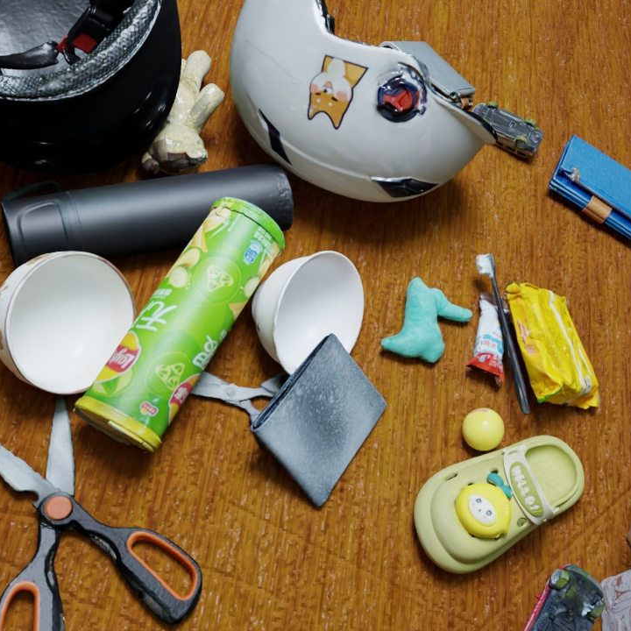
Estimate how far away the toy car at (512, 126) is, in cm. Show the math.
Edge pixels: (472, 109), (540, 144)
True span ≈ 9.2 cm
Apparent span = √((540 − 472)² + (144 − 109)²) = 76 px
Focal length ≈ 800 px
Depth = focal length × true span / apparent span = 800 × 9.2 / 76 = 96.8 cm
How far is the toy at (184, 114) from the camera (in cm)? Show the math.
Edge pixels: (204, 51), (153, 174)
True span ≈ 13.3 cm
Apparent span = √((204 − 153)² + (174 − 51)²) = 133 px
Depth = focal length × true span / apparent span = 800 × 13.3 / 133 = 80.0 cm
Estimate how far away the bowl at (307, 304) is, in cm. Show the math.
Edge pixels: (256, 329), (363, 288)
True span ≈ 10.3 cm
Apparent span = √((363 − 256)² + (329 − 288)²) = 115 px
Depth = focal length × true span / apparent span = 800 × 10.3 / 115 = 71.7 cm
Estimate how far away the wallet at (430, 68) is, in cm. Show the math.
Edge pixels: (394, 41), (470, 102)
True span ≈ 11.4 cm
Apparent span = √((470 − 394)² + (102 − 41)²) = 97 px
Depth = focal length × true span / apparent span = 800 × 11.4 / 97 = 94.0 cm
